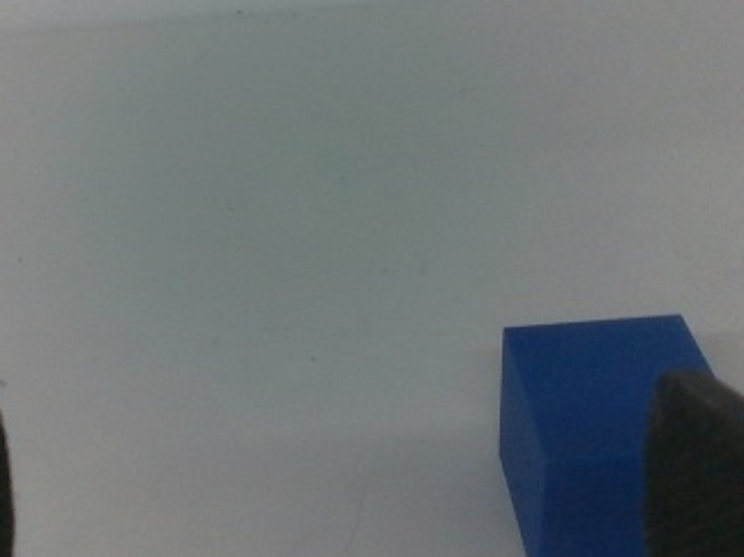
Input: Is the blue cube seen at (604,445) on the gripper's right or left side?
(a) right
(b) left
Output: a
Input: How far in front of the end effector tip, along its axis, is the blue cube seen at (604,445)?
(a) 0.06 meters
(b) 0.11 meters
Output: b
Input: Does the robot need to move its hand up or down, as its camera sees things, to point at the blue cube seen at (604,445)?
(a) down
(b) up
Output: a
